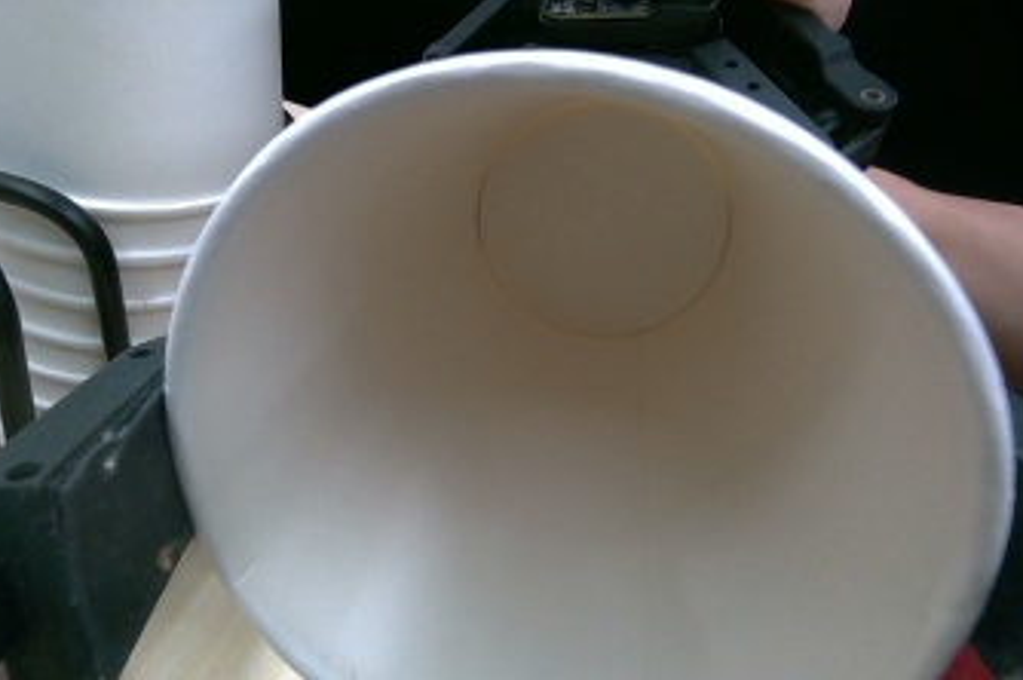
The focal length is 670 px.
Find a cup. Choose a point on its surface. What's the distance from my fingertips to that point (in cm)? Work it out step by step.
Where the fingertips would meet: at (510, 356), depth ≈ 11.4 cm
Cup: at (598, 405), depth ≈ 14.1 cm
Ahead = object depth - fingertip depth = 14.1 - 11.4 = 2.7 cm
Right of the fingertips ≈ 2.1 cm
Down from the fingertips ≈ 1.2 cm
Straight-line distance = sqrt(ahead^2 + right^2 + down^2) = sqrt(2.7^2 + 2.1^2 + 1.2^2) = 3.6 cm
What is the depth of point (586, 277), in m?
0.166
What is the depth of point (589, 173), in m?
0.158
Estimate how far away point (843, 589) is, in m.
0.074
